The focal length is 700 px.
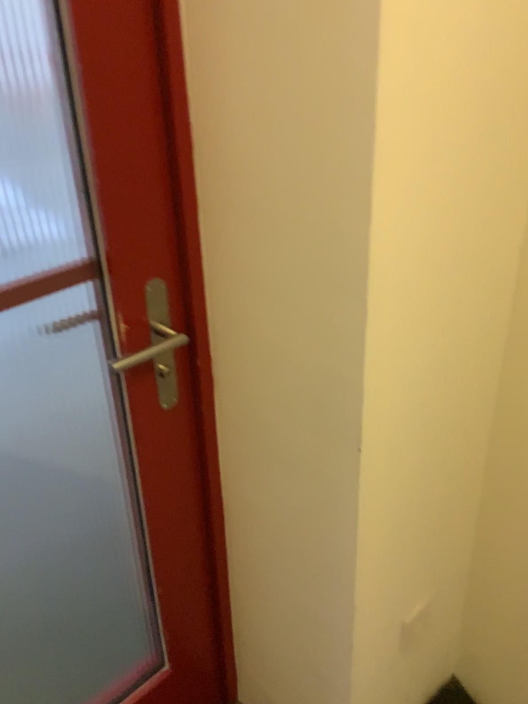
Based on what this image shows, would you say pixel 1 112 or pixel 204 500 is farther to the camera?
pixel 1 112

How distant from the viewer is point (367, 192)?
790 millimetres

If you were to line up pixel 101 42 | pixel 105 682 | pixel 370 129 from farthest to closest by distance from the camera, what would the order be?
pixel 105 682 → pixel 101 42 → pixel 370 129

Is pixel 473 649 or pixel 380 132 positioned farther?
pixel 473 649

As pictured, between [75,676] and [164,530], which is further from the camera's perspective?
[75,676]

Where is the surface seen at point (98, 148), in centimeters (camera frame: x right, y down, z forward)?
(-21, -26, 90)

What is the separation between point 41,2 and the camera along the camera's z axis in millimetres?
821

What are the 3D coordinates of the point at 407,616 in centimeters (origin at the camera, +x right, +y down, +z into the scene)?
(28, 51, 136)

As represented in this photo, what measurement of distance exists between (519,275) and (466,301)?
5.0 inches

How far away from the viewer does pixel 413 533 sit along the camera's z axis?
1.23 meters

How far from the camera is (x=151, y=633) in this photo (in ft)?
5.42

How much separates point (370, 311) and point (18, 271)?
1352mm

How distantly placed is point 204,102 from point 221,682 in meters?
1.25

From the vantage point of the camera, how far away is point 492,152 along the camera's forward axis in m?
0.95

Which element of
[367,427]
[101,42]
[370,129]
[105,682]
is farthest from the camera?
[105,682]

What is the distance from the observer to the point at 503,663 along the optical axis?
1430 mm

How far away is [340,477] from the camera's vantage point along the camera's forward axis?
3.33 ft

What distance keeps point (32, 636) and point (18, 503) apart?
1.70 feet

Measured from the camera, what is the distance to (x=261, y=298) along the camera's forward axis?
3.26 feet

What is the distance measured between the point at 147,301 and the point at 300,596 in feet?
1.94

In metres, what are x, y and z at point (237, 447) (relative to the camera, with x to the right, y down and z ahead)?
(-0.04, 0.16, 1.19)

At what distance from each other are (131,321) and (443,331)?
0.46 metres

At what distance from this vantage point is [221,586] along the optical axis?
1433 mm
